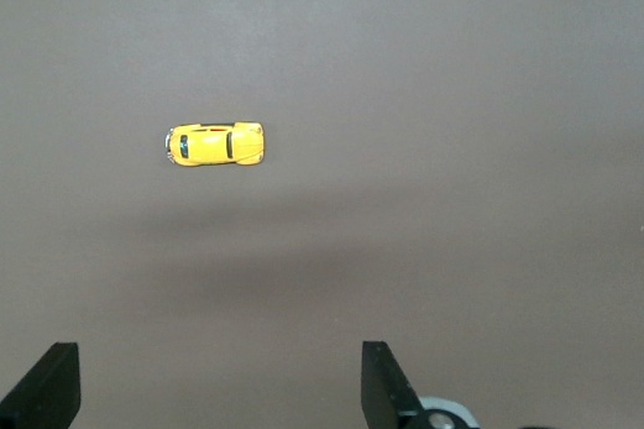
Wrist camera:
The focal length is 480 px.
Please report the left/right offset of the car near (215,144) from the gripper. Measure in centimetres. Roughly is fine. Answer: 3 centimetres to the left
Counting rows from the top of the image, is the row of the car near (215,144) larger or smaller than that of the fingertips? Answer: smaller
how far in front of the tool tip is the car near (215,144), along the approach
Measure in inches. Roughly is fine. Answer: 15 inches
